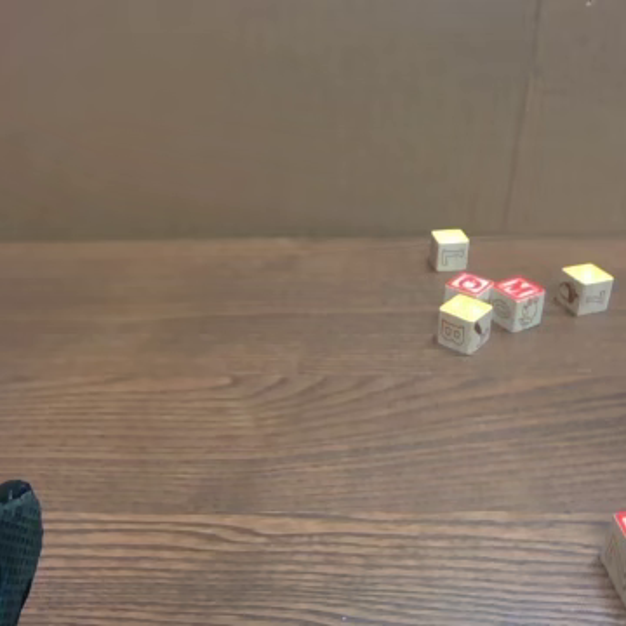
Where is the pale block at 583,289 left-right relative to the gripper fingers, and how far (centimeters)?
20.4cm right.
What advance is still needed to bring the fingertips level with the pale block at 583,289 (centimeters)?
34.4cm.
